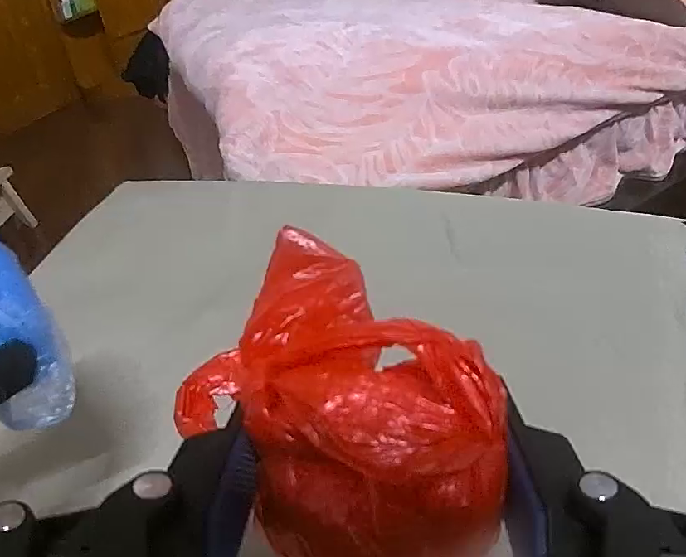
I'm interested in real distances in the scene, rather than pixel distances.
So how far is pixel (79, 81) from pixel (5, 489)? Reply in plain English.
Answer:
Taking depth into account, pixel (79, 81) and pixel (5, 489) are 322.4cm apart.
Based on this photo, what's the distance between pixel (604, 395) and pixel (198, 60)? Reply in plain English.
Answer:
The distance separating pixel (604, 395) and pixel (198, 60) is roughly 80.6cm.
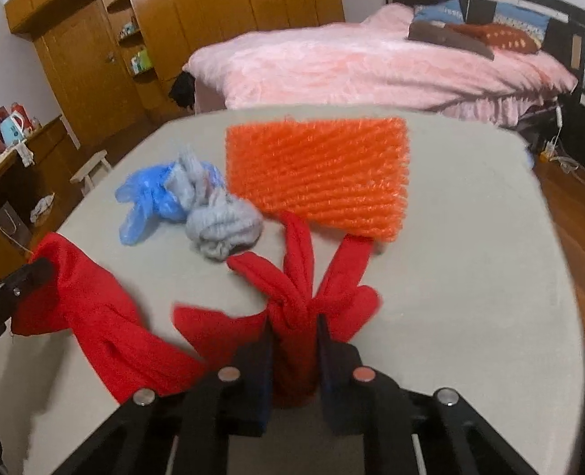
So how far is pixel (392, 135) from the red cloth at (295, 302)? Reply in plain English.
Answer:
Taking depth into account, pixel (392, 135) and the red cloth at (295, 302) are 10.0cm apart.
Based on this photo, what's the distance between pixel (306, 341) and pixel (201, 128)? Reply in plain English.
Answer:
The distance separating pixel (306, 341) and pixel (201, 128) is roughly 37.9cm.
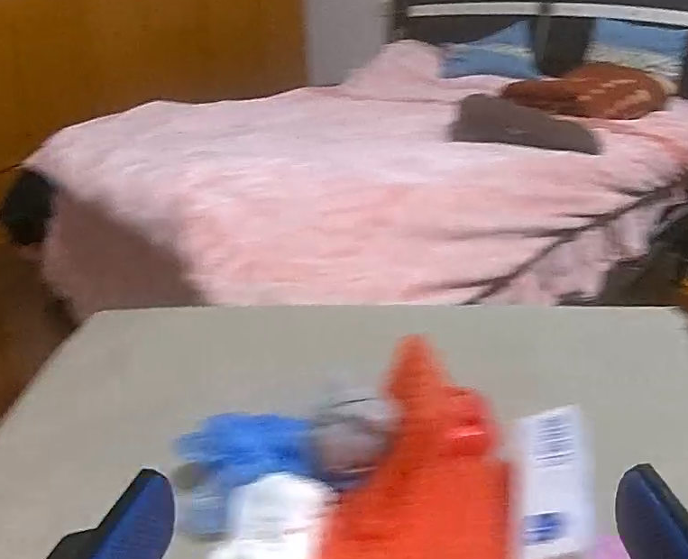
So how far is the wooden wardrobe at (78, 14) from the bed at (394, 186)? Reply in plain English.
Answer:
Taking depth into account, the wooden wardrobe at (78, 14) and the bed at (394, 186) are 264.9cm apart.
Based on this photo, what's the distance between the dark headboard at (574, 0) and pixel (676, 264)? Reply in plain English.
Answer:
The distance separating the dark headboard at (574, 0) and pixel (676, 264) is roughly 132.7cm.
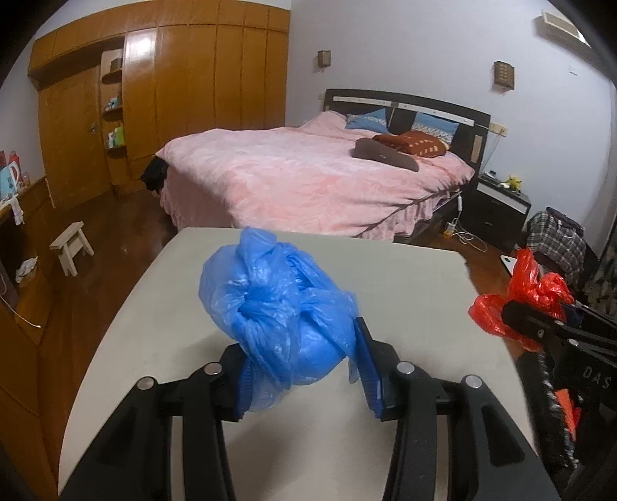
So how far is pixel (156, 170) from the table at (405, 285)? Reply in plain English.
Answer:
Taking depth into account, pixel (156, 170) and the table at (405, 285) are 163.5cm apart.
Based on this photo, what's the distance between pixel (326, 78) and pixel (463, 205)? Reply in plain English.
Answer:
The distance separating pixel (326, 78) and pixel (463, 205) is roughly 225.7cm.
